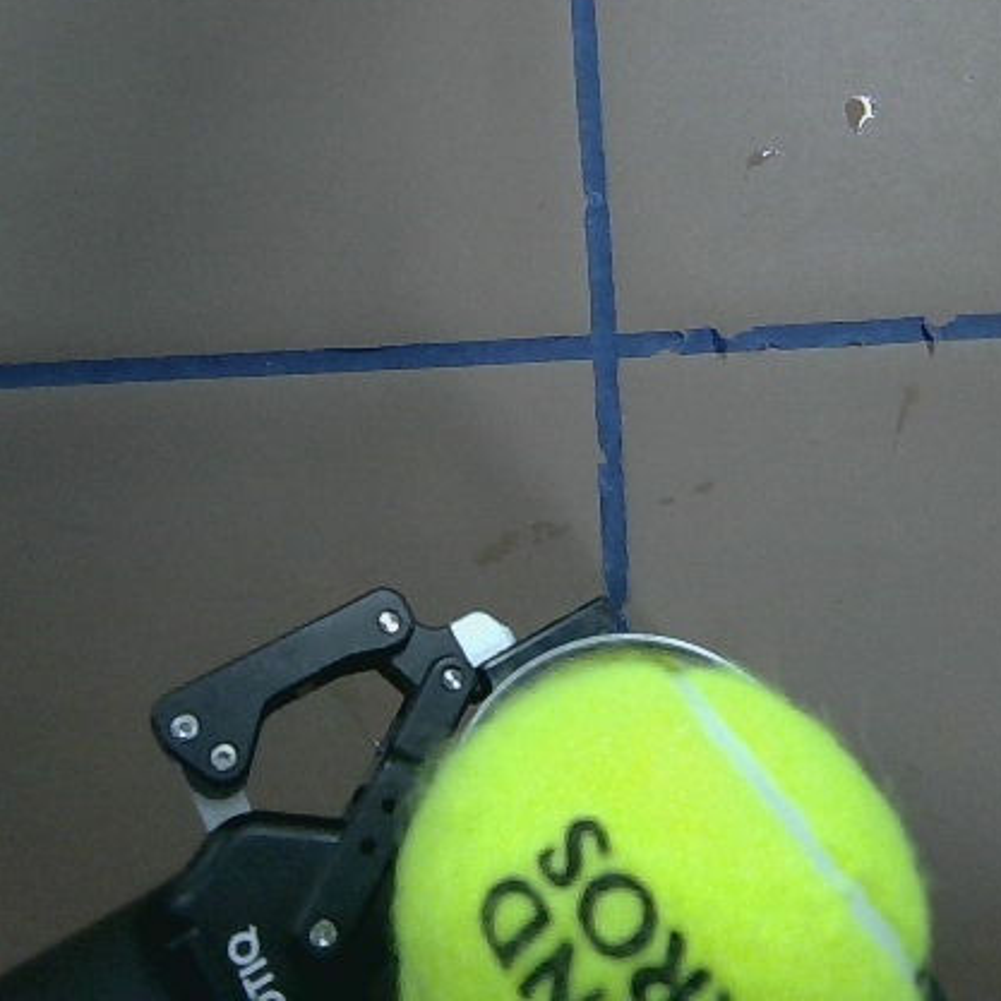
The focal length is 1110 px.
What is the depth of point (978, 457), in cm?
42.9
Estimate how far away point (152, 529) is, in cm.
43.9
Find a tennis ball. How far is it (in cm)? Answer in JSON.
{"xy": [646, 831], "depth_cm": 15.4}
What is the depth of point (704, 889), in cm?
14.9
